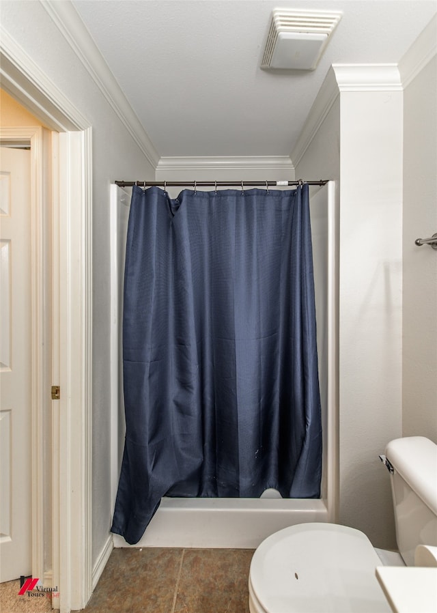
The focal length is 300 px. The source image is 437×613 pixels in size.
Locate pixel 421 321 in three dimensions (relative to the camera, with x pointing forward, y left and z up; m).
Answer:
(1.27, -0.87, -0.06)

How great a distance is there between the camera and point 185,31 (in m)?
1.16

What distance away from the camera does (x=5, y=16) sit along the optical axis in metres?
0.81

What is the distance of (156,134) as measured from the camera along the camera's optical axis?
1.97m

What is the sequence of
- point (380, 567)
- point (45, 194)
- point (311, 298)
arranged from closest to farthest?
1. point (380, 567)
2. point (45, 194)
3. point (311, 298)

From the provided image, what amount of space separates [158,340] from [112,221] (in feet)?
2.14

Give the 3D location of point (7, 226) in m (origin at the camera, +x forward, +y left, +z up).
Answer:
(1.32, 0.94, 0.35)

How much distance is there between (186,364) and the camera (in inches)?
61.5

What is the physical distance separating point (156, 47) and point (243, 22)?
374 mm

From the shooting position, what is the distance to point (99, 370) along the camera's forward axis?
1.41 m

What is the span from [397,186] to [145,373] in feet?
4.95

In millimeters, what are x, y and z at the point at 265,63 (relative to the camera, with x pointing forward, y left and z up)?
(1313, -207, 1075)

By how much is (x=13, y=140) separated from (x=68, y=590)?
191cm

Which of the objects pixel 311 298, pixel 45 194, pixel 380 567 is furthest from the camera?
pixel 311 298

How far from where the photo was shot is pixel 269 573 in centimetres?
93

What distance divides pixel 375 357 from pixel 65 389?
140 cm

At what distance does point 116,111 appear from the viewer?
155 cm

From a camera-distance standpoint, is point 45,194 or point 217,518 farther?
point 217,518

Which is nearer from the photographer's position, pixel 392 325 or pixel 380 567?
pixel 380 567

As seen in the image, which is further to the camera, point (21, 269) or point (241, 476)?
point (241, 476)

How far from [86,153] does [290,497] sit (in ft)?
6.39

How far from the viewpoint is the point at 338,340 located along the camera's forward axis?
1473mm

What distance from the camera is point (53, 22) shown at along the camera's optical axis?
1.01 metres
